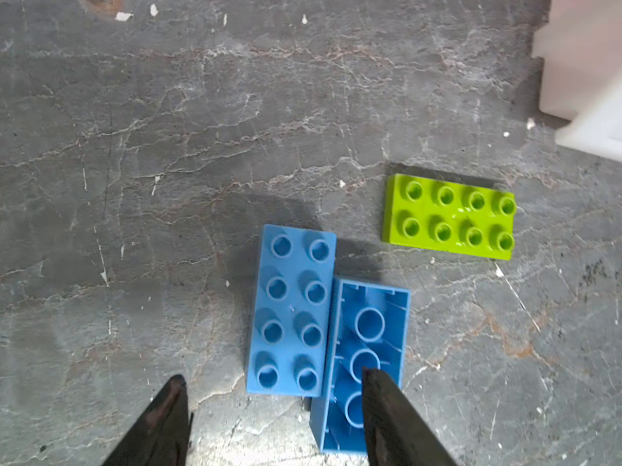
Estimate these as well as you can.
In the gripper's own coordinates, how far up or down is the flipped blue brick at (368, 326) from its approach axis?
2.4 cm down
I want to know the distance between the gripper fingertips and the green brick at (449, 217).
11.9 cm
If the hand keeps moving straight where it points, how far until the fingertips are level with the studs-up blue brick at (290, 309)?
4.8 cm
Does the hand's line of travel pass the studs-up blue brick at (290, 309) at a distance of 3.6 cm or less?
yes
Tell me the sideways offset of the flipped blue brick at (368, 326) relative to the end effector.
4.0 cm right
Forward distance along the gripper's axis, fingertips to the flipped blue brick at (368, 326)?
5.0 cm
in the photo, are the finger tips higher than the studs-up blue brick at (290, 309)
no
